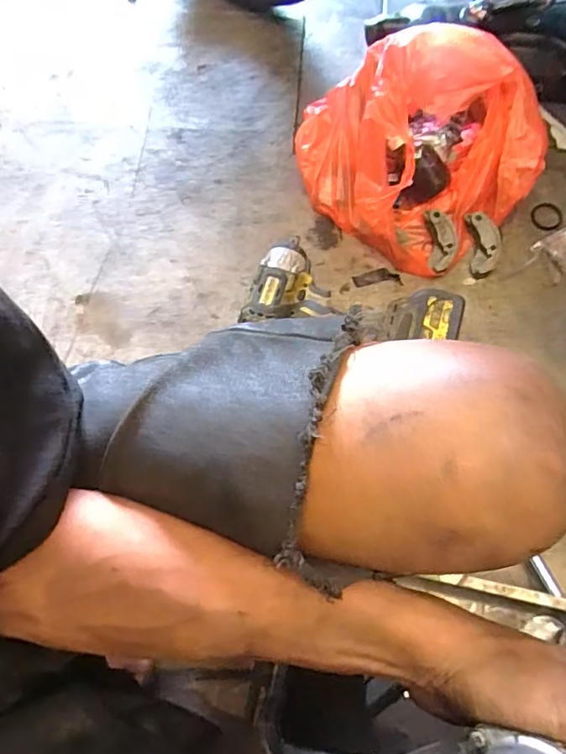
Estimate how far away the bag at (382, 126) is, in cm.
74.8
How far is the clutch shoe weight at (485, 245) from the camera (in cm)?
75.0
